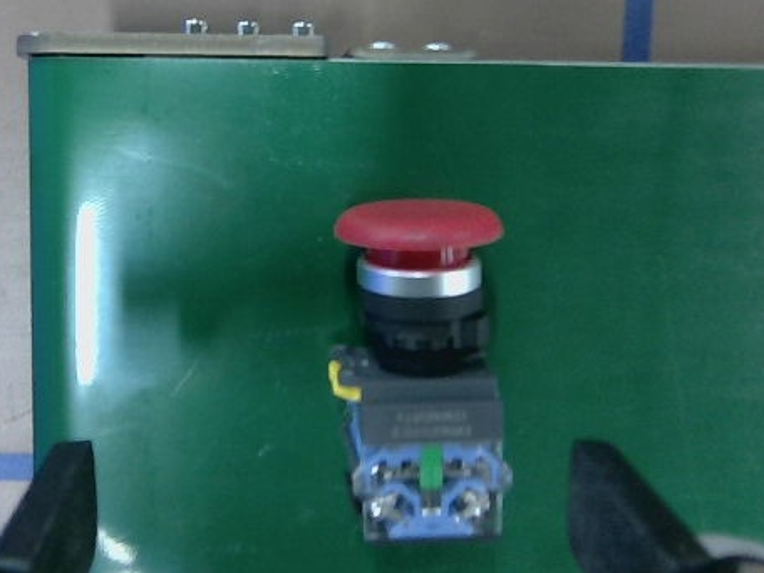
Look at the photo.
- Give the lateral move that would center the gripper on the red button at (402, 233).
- Roughly 1.8 cm right.
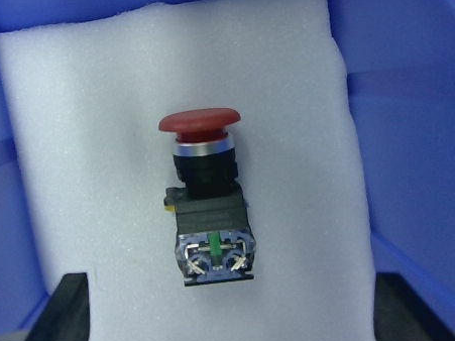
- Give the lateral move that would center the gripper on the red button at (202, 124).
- Roughly 1.2 cm left.
